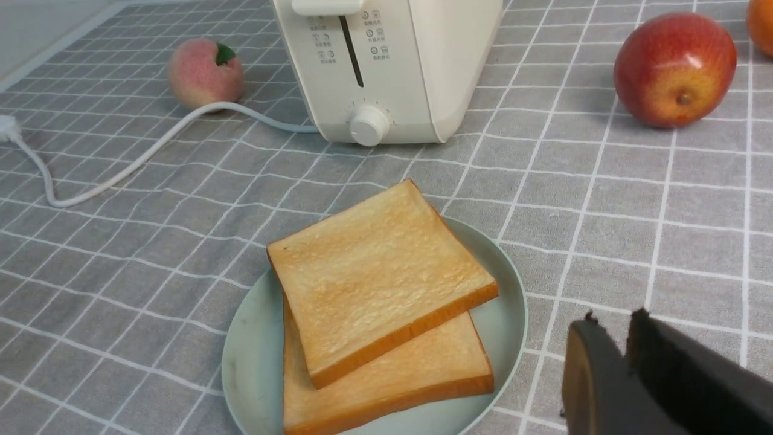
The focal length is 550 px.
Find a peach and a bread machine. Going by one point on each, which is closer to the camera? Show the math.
Peach: at (205, 71), depth ~ 57.6 cm
Bread machine: at (388, 55), depth ~ 40.5 cm
Compare the depths: 40.5 < 57.6
Closer: bread machine
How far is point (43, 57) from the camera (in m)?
0.928
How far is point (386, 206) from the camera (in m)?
0.380
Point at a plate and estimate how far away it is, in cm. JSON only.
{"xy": [447, 417], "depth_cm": 29.3}
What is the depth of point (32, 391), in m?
0.384
